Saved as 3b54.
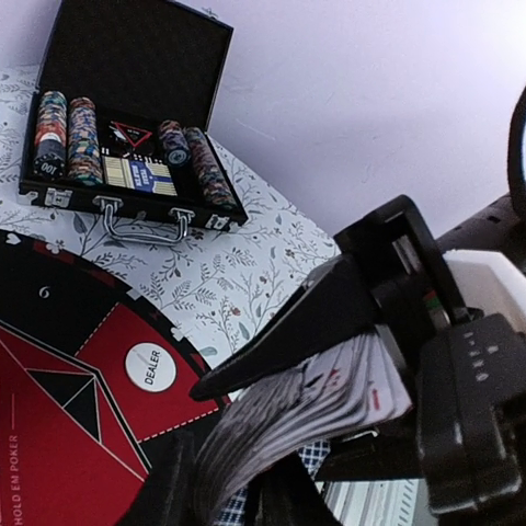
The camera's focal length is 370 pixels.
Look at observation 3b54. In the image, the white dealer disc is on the left.
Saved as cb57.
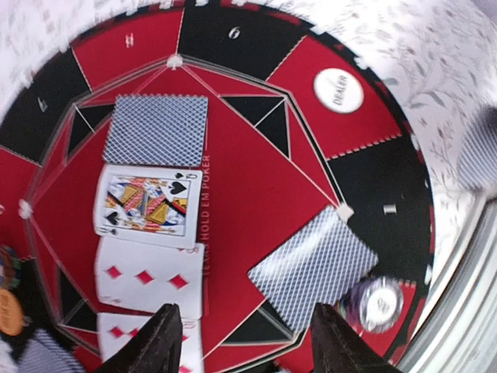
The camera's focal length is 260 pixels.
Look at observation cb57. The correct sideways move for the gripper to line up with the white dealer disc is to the right.
